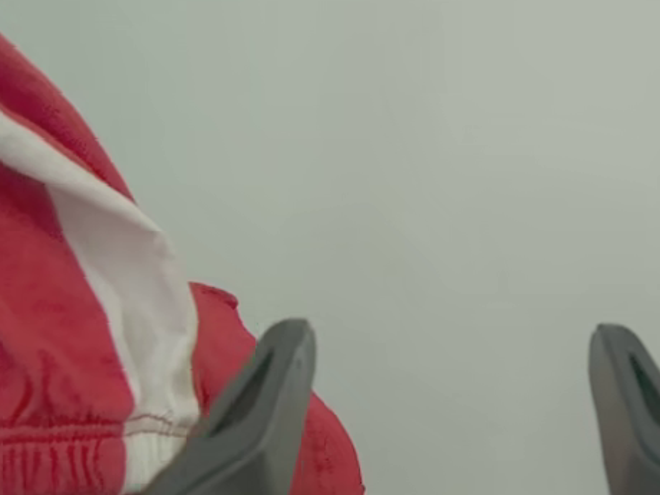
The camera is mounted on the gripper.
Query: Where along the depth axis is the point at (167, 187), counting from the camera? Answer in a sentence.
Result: The point at (167, 187) appears at a camera distance of 31.9 in.
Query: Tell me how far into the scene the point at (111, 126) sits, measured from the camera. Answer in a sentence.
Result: The camera sees the point at (111, 126) at a depth of 31.6 in.
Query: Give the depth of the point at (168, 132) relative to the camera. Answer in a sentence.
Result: The distance from the camera to the point at (168, 132) is 31.0 in.
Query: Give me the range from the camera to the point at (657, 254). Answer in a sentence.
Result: The point at (657, 254) appears at a camera distance of 23.3 in.
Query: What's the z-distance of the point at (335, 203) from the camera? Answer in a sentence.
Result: The range from the camera to the point at (335, 203) is 28.5 in.
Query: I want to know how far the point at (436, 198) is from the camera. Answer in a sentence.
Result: The camera sees the point at (436, 198) at a depth of 26.5 in.
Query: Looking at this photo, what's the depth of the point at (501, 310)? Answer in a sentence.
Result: From where the picture was taken, the point at (501, 310) is about 26.7 in away.
